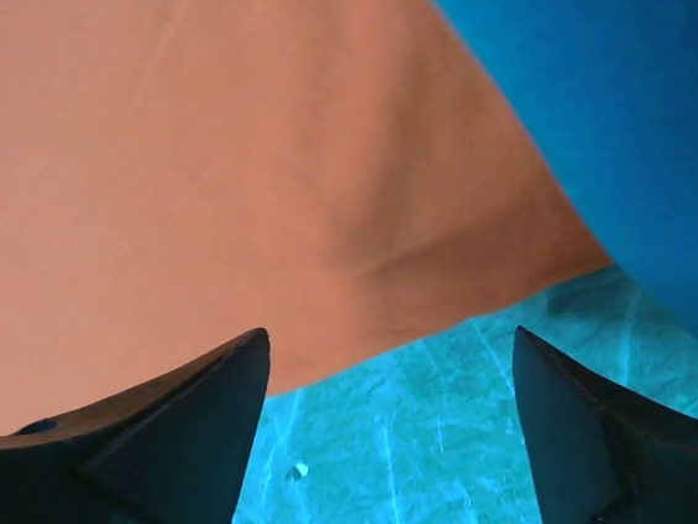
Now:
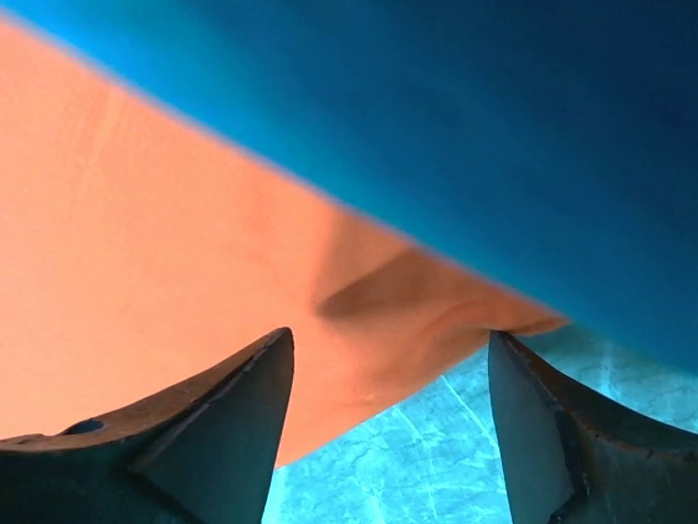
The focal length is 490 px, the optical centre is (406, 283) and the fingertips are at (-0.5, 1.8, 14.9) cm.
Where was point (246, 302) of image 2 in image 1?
[288, 223]
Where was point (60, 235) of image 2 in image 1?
[110, 136]
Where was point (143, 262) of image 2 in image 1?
[190, 171]
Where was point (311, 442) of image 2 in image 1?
[331, 366]
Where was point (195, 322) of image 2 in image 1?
[234, 237]
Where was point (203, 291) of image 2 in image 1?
[246, 207]
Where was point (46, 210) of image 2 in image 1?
[99, 110]
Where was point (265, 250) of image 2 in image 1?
[314, 171]
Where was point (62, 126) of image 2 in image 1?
[127, 24]
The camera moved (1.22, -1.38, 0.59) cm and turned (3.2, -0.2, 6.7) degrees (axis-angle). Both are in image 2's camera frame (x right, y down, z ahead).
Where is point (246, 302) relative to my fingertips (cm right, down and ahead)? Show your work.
Match in image 1: (288, 223)
Lens distortion: small
With the camera's turn undone = (288, 223) rotated by (-3.2, 0.2, -6.7) degrees = (286, 265)
Parallax in x = 286 - 246 = 40 px
Pixels from centre = 286 - 406 = -120 px
Depth = (focal length × move right - pixels from centre × move ahead) / parallax = (490 × 1.22 - (-120) × 0.59) / 40 = (597.8 - (-70.8)) / 40 = 668.6 / 40 = 16.7 cm
Right of the camera = (x - centre x) × depth / focal length = (246 - 406) × 16.7 / 490 = -5.5 cm
Down from the camera = (y - centre y) × depth / focal length = (302 - 283) × 16.7 / 490 = 0.6 cm
Offset = (right, down, depth) - fingertips = (-5.5, 0.6, 16.7) - (-0.5, 1.8, 14.9) = (-5.0, -1.2, 1.8) cm
Between the fingers? no
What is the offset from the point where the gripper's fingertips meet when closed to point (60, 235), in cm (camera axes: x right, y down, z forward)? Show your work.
Match in image 1: (110, 136)
Lens distortion: small
With the camera's turn undone = (110, 136) rotated by (-3.2, 0.2, -6.7) degrees = (103, 200)
Parallax in x = 103 - 60 = 43 px
Pixels from centre = 103 - 406 = -303 px
Depth = (focal length × move right - pixels from centre × move ahead) / parallax = (490 × 1.22 - (-303) × 0.59) / 43 = (597.8 - (-178.77)) / 43 = 776.57 / 43 = 18.1 cm
Right of the camera ≈ -13.0 cm
Down from the camera ≈ -1.8 cm
Offset = (right, down, depth) - fingertips = (-13.0, -1.8, 18.1) - (-0.5, 1.8, 14.9) = (-12.5, -3.6, 3.2) cm
Between the fingers? no
